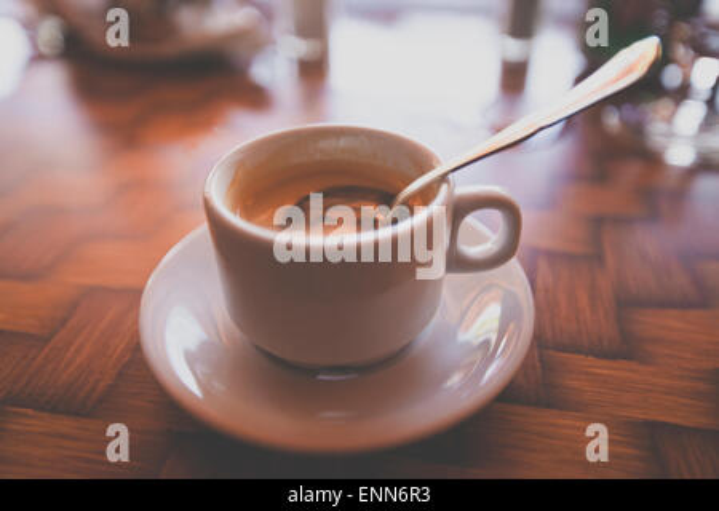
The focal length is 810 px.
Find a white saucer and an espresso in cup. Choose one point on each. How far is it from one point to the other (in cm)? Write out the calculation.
White saucer: pixel (328, 396), depth ≈ 22.4 cm
Espresso in cup: pixel (329, 285), depth ≈ 21.2 cm
Gap across the image ≈ 3.1 cm
Depth gap = 22.4 − 21.2 = 1.2 cm
Straight-line distance = √(gap across the image² + depth gap²) = √(3.1² + 1.2²) = 3.3 cm
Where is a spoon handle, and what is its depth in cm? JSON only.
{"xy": [555, 112], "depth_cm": 23.0}
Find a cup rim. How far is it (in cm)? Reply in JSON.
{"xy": [321, 238], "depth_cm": 21.2}
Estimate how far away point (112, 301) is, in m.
0.28
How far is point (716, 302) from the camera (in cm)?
28.1
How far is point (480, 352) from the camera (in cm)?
23.6
